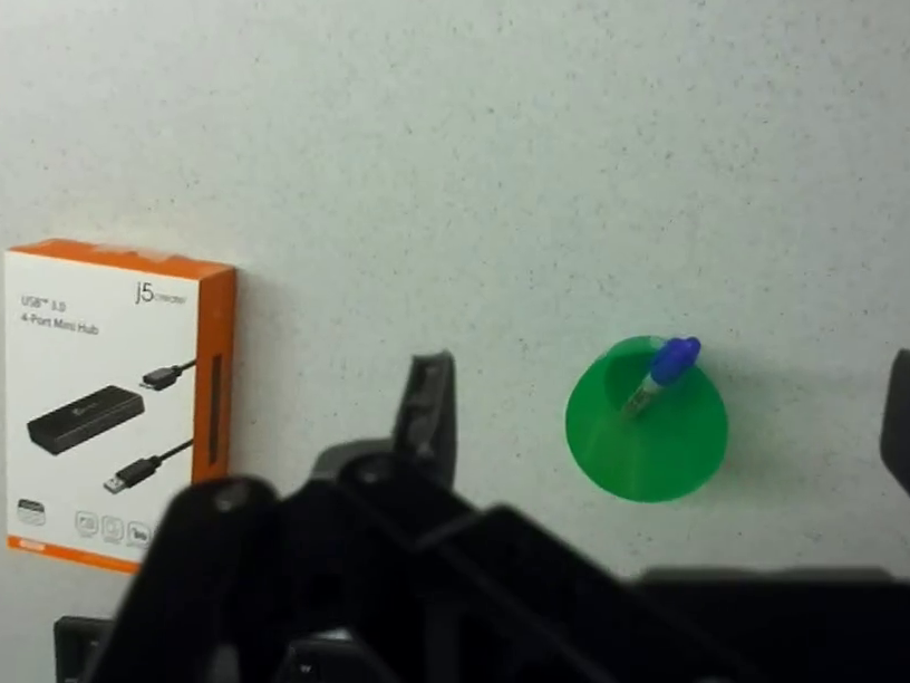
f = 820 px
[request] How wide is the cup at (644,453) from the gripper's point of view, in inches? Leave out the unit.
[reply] 3.1
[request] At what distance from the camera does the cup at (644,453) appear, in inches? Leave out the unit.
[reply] 15.5
